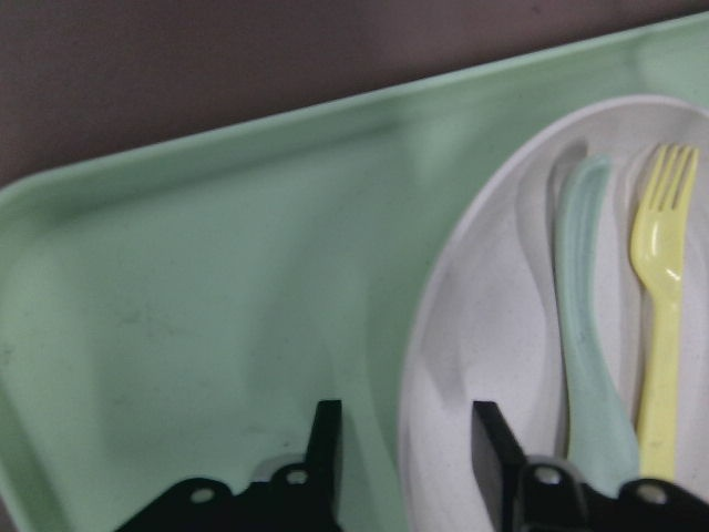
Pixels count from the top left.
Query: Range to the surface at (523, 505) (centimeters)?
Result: About 10.5cm from the camera.
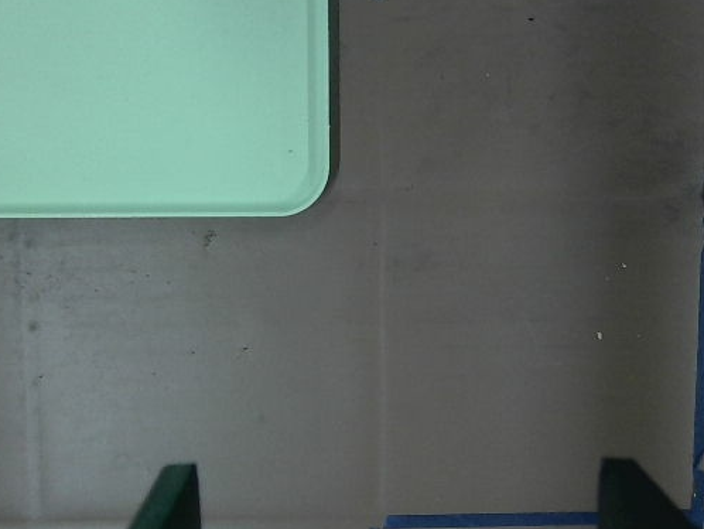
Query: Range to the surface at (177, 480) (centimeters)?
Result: About 13.7cm from the camera.
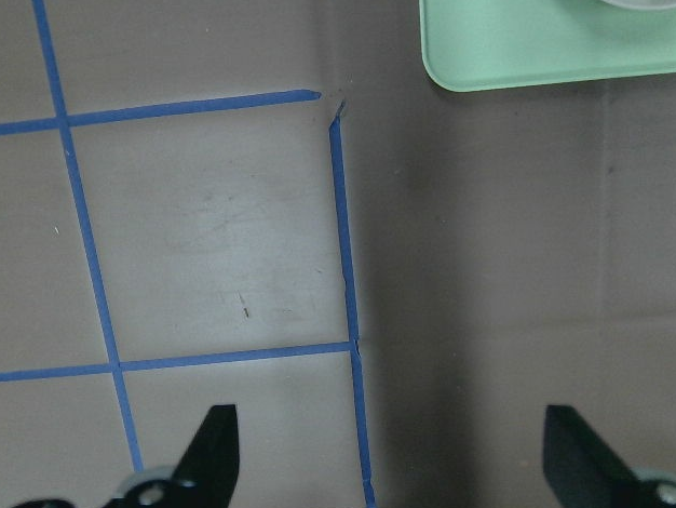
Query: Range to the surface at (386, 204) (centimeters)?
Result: About 45.6cm from the camera.
